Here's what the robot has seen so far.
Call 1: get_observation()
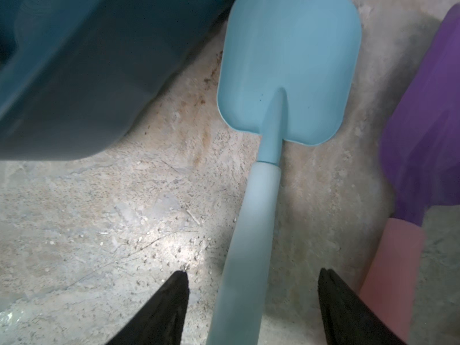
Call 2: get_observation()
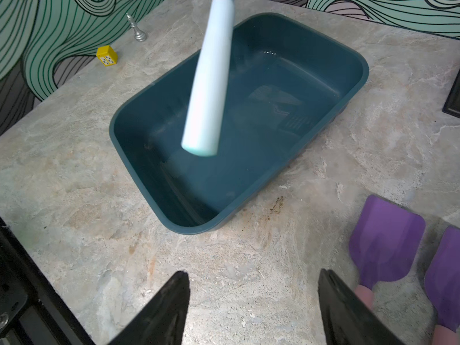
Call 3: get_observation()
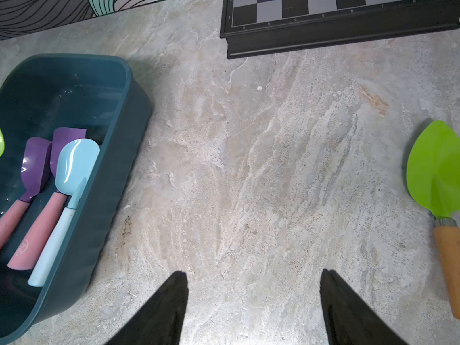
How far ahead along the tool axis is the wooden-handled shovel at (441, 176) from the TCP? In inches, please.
~5.4 inches

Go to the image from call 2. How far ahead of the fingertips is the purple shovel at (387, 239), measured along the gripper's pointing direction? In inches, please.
~4.5 inches

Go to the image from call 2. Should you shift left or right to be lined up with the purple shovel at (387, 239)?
right

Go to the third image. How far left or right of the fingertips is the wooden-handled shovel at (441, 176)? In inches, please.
right 8.8 inches

